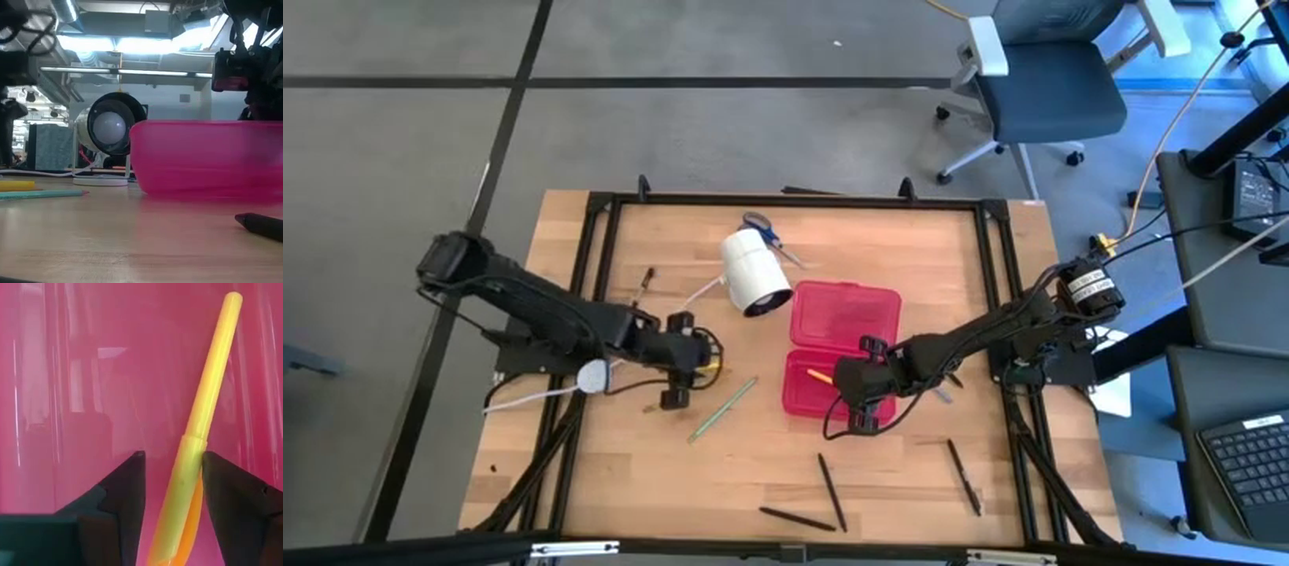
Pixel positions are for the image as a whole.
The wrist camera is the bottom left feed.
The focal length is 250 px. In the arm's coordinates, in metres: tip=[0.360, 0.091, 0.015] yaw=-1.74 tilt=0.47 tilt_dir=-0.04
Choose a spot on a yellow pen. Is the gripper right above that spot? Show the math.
Yellow pen: at (207, 401)
Spot straight below the gripper: (174, 467)
Error right in the picture ≈ 0.017 m
Error up in the picture ≈ 0.031 m
Picture right, in the arm's axes = (cos(yaw), sin(yaw)) = (cos(-1.74), sin(-1.74)) = (-0.168, -0.986)
Picture up, in the arm's axes = (-sin(yaw), cos(yaw)) = (0.986, -0.168)
Move = error right × picture right + error up × picture up = 0.017 × (-0.168, -0.986) + 0.031 × (0.986, -0.168) = (0.028, -0.022) m
Target = tip + move = (0.360, 0.091) + (0.028, -0.022) = (0.388, 0.069) m
Distance to move = √(0.028² + (-0.022)²) = 0.036 m
Lined up (within 0.02 m)? 0.036 ≥ 0.02, so no
